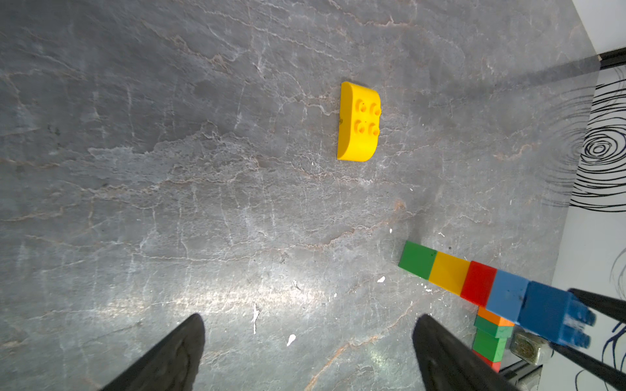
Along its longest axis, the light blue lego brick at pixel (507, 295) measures 3 cm.
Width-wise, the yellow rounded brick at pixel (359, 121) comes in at 4 cm.
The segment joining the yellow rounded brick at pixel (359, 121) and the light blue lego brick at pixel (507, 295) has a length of 17 cm.
